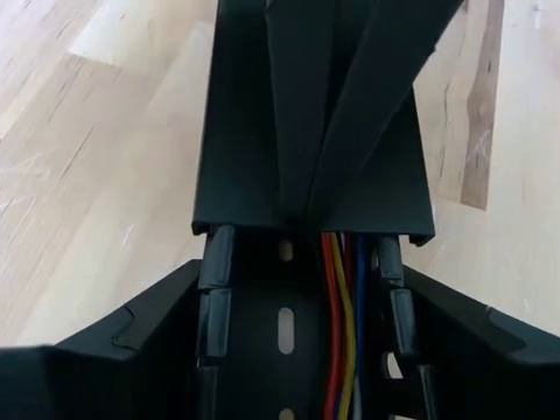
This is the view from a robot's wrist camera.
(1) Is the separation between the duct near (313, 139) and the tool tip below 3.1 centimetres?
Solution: No.
